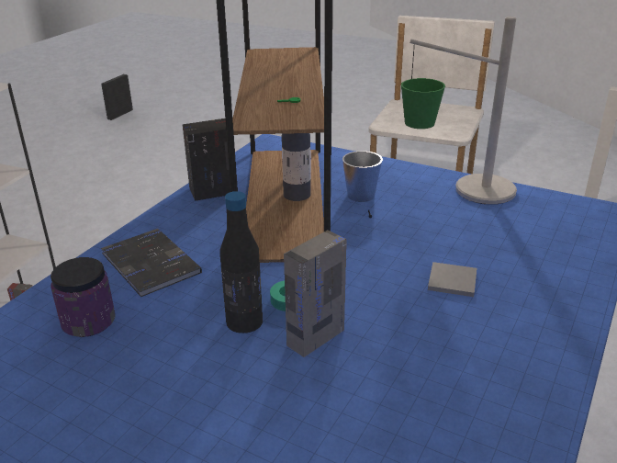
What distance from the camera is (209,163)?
54.82 inches

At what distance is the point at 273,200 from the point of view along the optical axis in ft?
4.618

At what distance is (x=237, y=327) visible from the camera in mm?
1036

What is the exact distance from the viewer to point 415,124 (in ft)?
4.307

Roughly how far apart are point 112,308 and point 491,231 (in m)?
0.734

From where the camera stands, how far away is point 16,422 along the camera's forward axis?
87.8 cm

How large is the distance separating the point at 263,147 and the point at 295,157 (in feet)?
1.095

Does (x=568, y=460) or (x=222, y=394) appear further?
(x=222, y=394)

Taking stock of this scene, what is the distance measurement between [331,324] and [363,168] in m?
0.447

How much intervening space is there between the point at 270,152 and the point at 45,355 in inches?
31.80

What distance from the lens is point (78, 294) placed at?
0.986 meters

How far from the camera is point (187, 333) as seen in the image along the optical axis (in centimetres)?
103.8

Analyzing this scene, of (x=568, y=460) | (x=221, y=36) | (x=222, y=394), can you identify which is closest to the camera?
(x=568, y=460)

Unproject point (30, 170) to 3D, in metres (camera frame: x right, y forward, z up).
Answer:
(-0.953, 2.197, 0.210)

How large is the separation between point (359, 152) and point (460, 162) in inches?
58.40

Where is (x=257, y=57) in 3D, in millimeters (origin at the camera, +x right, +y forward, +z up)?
(-113, 1443, 384)

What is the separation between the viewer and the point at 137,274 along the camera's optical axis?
116.3 centimetres

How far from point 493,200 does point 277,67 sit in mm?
529

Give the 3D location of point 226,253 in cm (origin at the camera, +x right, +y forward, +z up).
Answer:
(-12.3, 97.3, -3.2)

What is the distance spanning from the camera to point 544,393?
93.0cm

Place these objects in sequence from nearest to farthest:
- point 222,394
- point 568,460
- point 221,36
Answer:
1. point 568,460
2. point 222,394
3. point 221,36

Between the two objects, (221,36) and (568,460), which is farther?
(221,36)
